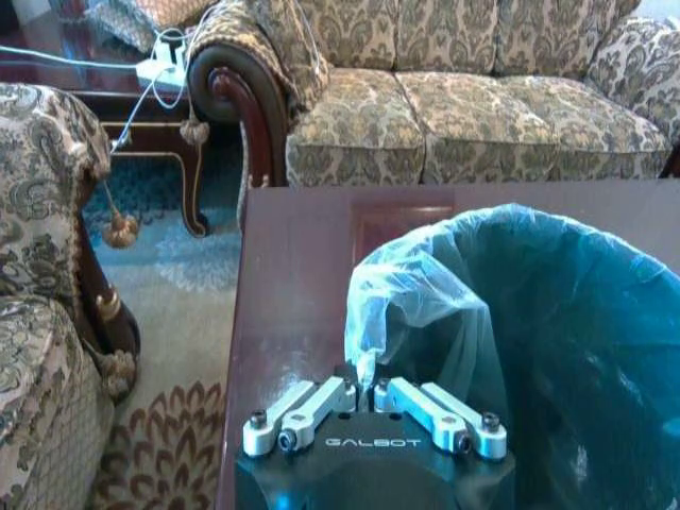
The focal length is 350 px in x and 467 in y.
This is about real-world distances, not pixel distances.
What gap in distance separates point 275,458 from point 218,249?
1423mm

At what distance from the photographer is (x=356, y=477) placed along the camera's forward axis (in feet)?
0.359

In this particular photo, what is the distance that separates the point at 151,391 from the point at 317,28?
4.278 ft

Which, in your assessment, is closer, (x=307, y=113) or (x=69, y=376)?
(x=69, y=376)

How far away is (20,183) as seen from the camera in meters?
0.672

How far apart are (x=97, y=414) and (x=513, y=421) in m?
0.988

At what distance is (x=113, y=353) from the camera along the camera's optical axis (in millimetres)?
910

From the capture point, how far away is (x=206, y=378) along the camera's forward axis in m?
1.107

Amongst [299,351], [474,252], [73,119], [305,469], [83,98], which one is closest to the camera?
[305,469]

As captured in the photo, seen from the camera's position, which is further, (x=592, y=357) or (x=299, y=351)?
(x=299, y=351)

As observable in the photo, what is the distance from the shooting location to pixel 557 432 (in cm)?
26.5

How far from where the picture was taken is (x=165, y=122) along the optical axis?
121.2cm

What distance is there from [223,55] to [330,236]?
2.140 ft

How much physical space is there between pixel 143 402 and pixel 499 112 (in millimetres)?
1506

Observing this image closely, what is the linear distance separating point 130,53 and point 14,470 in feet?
3.982

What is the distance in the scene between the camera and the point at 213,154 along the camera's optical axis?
1.348 metres

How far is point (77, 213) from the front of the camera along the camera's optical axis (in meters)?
0.728

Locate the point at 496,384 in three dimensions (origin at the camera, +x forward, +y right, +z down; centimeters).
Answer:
(22.9, 10.1, 6.4)

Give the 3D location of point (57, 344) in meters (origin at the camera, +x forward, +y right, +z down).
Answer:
(0.660, -0.559, 0.129)

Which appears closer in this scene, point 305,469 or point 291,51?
point 305,469

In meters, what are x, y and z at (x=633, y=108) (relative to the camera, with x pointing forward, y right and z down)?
(1.567, 1.318, -0.506)

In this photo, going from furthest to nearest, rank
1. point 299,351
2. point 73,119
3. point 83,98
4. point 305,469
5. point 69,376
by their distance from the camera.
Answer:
point 83,98, point 73,119, point 69,376, point 299,351, point 305,469

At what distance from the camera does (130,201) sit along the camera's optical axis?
1598 mm
